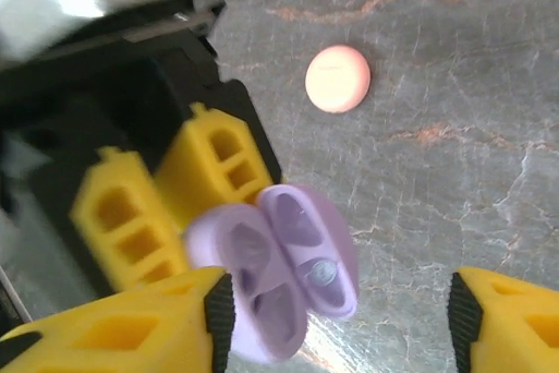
end effector tip to the pale pink round disc distance (centimeters):
21.9
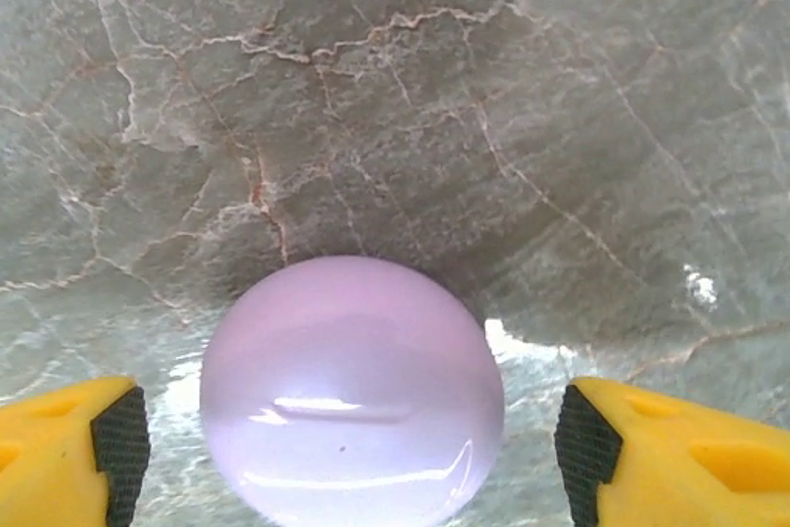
end effector tip to the lilac disc distance (centimeters):
0.6
